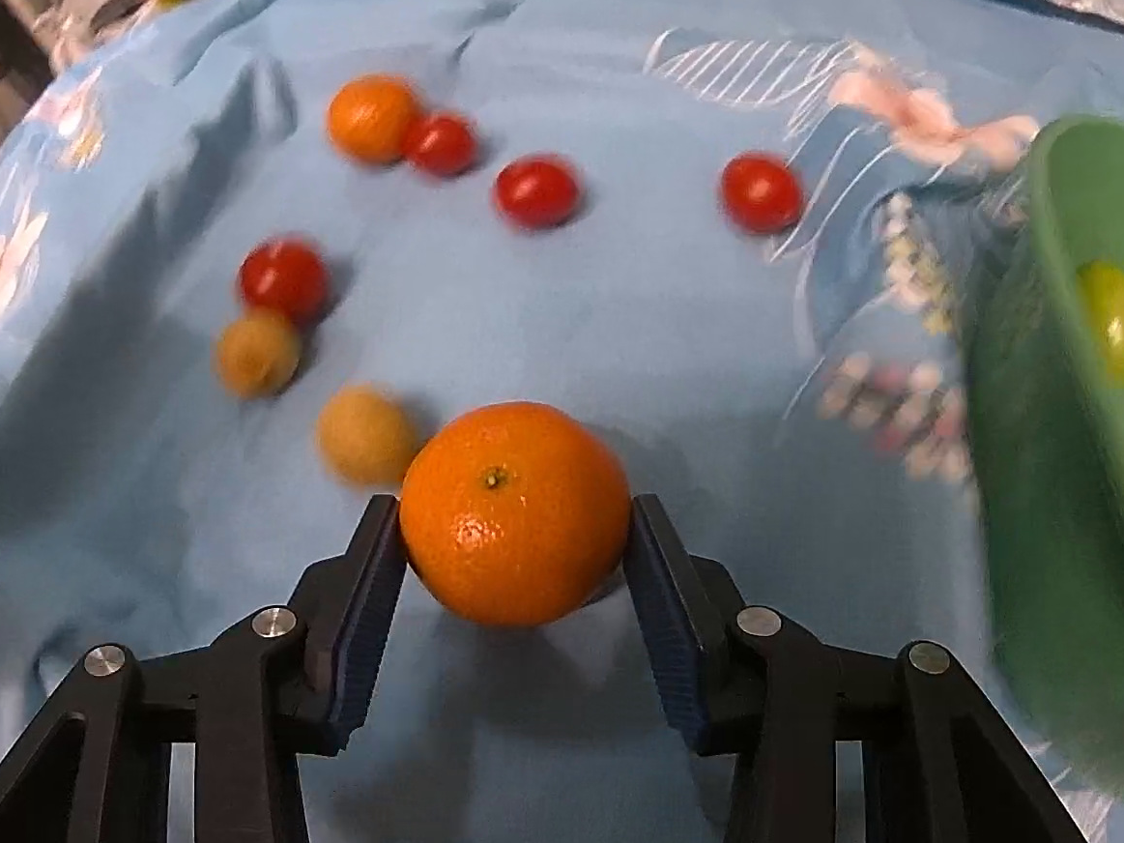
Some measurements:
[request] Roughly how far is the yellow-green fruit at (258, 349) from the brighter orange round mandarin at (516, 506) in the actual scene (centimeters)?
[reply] 10.4 cm
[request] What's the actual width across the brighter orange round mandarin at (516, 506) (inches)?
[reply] 1.6 in
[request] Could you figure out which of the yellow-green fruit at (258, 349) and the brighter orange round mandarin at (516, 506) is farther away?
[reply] the yellow-green fruit
